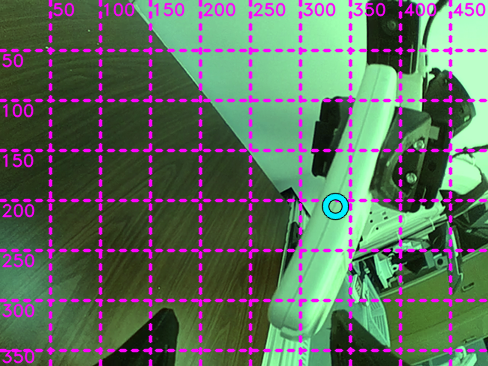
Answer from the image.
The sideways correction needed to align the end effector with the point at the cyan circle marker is 2.8 cm right.
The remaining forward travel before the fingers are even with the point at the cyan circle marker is 1.4 cm.
